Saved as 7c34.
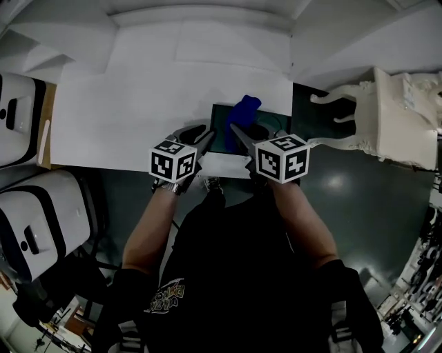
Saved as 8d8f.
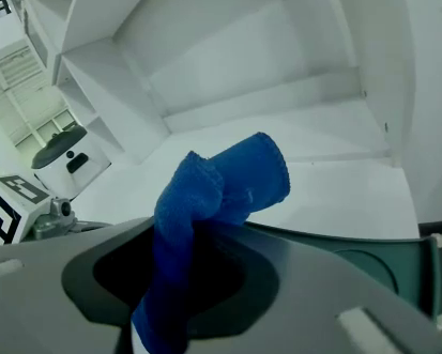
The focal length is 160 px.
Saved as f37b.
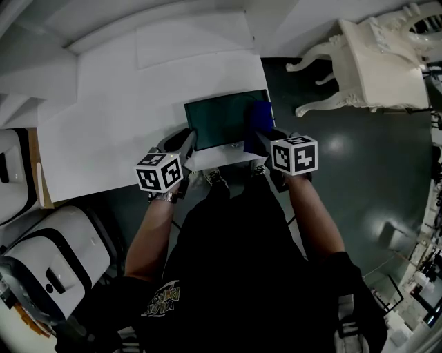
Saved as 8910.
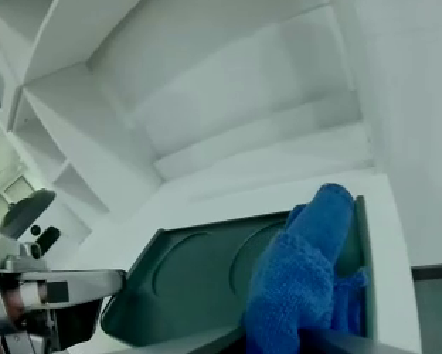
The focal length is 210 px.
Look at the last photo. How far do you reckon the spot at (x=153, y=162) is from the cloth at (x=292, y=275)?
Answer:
79.4 cm
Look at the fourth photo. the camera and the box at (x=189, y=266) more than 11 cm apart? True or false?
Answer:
true
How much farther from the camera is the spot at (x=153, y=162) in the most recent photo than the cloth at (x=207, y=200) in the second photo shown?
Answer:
72.5 cm
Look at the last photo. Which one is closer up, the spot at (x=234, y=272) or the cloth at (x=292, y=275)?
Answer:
the cloth at (x=292, y=275)
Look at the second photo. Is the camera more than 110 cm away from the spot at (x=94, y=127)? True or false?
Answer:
false
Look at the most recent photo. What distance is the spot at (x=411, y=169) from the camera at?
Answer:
45.2 cm
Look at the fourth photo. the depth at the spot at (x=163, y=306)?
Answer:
17.5 cm
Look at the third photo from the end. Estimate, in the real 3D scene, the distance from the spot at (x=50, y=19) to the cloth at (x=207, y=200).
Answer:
74.3 cm
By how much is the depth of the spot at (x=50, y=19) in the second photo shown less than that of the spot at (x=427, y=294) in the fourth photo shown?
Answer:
36.0 cm
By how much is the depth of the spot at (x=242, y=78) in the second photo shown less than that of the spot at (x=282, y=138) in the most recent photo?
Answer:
11.7 cm
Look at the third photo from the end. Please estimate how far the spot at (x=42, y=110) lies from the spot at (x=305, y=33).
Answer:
420.8 cm
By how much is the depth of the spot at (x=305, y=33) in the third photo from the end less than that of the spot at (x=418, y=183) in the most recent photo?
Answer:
17.7 cm
